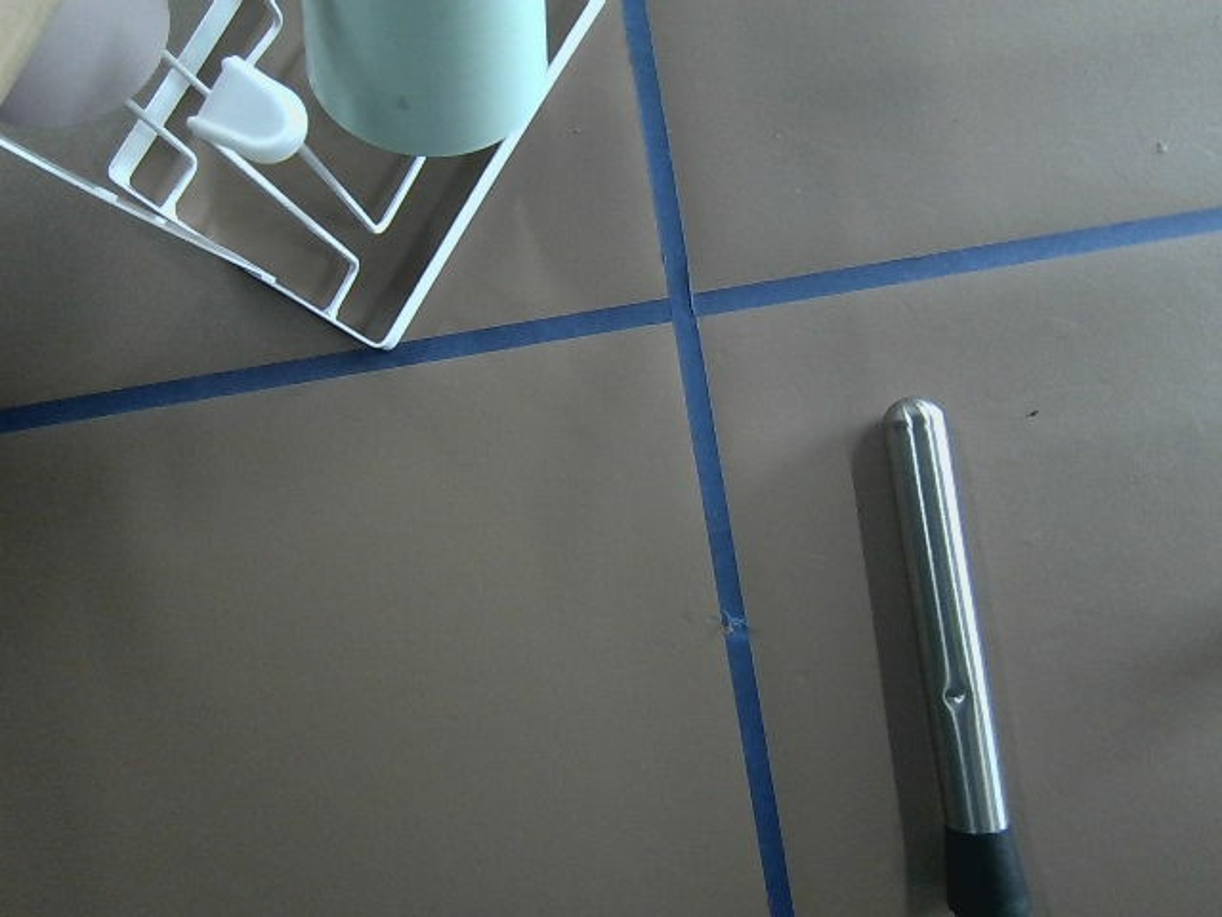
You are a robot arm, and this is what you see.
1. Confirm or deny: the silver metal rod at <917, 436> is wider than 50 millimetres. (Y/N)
N.
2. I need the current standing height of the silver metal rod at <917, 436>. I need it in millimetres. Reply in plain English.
The silver metal rod at <917, 436> stands 21 millimetres high.
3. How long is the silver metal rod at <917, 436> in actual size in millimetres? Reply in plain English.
Judging from the image, the silver metal rod at <917, 436> is about 173 millimetres long.
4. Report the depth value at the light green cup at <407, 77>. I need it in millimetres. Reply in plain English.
Seen from the camera, the light green cup at <407, 77> lies at a depth of 249 millimetres.
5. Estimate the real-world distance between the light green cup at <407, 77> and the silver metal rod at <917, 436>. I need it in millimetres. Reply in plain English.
The light green cup at <407, 77> and the silver metal rod at <917, 436> sit about 227 millimetres from each other.
